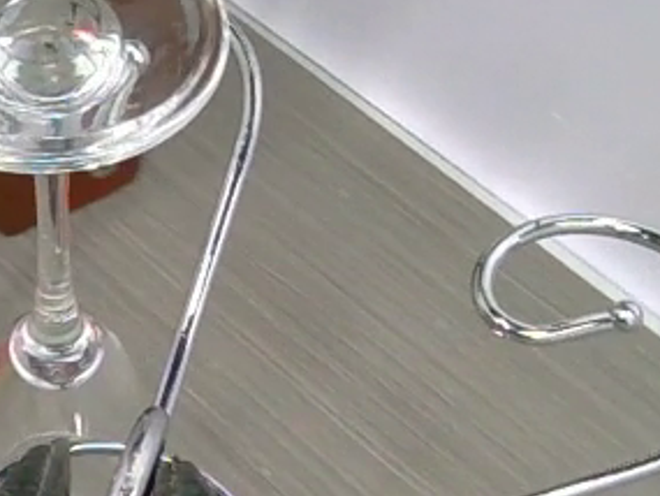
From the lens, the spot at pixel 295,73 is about 74.6 centimeters away.
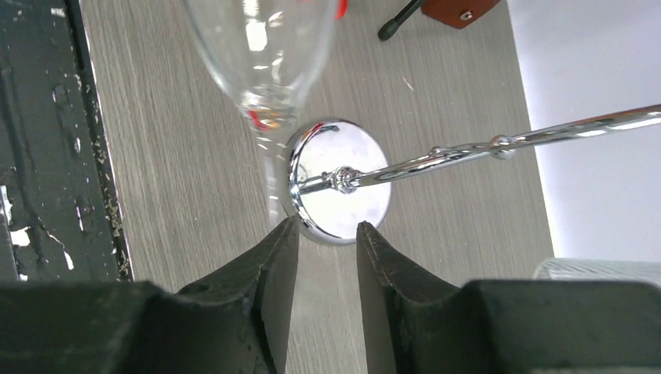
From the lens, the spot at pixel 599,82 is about 58.9 centimeters away.
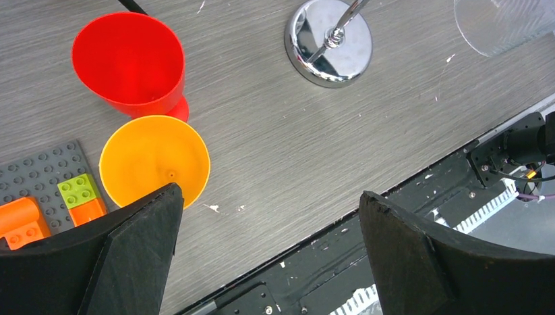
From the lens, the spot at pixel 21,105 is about 35.8 centimeters away.
